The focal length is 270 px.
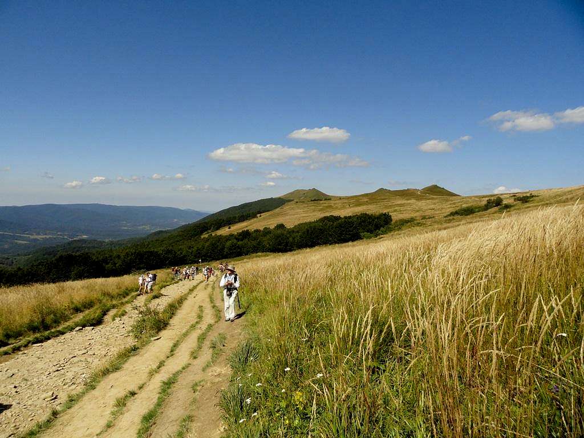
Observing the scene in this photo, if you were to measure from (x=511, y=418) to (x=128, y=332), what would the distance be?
12621mm

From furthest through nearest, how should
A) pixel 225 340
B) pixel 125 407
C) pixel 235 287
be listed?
1. pixel 235 287
2. pixel 225 340
3. pixel 125 407

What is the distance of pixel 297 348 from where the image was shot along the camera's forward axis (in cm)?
419

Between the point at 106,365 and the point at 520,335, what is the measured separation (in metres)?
9.48

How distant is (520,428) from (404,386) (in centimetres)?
111

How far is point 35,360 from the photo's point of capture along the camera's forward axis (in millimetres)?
8445

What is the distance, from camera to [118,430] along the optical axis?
4684 mm

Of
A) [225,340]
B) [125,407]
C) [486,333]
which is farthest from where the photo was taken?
[225,340]

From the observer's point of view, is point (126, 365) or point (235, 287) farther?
point (235, 287)

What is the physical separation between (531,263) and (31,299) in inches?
727

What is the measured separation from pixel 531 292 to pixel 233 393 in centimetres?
391

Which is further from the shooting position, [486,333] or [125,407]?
[125,407]

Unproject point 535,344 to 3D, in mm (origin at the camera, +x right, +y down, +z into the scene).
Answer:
(2024, 1039, 2209)

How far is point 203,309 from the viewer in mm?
12969

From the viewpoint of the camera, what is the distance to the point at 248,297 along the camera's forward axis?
39.0 ft

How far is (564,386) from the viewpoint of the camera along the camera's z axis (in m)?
1.59

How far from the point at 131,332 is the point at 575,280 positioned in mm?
12976

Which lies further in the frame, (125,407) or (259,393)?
(125,407)

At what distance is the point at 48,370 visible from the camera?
7668 millimetres

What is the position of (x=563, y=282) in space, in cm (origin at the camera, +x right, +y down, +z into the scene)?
(267, 63, 262)

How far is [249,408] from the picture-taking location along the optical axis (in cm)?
366

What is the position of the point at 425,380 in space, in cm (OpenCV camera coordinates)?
(108, 130, 215)

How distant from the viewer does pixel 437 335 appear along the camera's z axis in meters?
2.19
